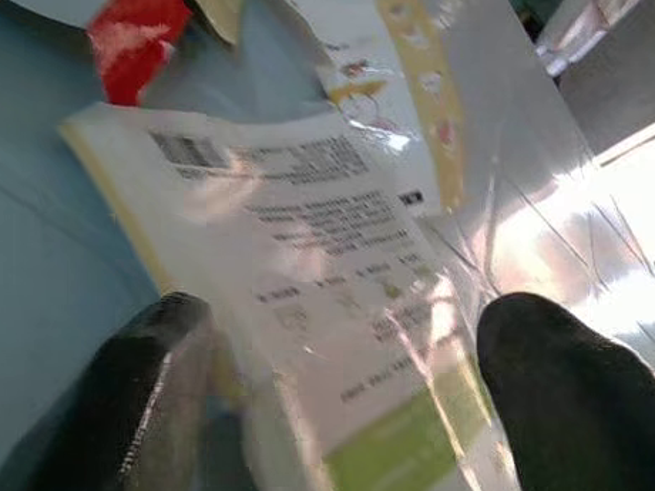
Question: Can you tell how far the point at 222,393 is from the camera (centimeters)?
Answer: Its depth is about 10.3 centimeters.

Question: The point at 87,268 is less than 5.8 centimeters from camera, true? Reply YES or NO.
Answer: NO.

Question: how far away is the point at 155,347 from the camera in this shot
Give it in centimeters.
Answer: 7.6 centimeters, roughly.

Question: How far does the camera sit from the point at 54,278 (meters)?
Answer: Its depth is about 0.100 meters.

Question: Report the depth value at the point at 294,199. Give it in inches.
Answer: About 6.1 inches.

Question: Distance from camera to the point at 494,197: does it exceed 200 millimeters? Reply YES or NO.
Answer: YES.

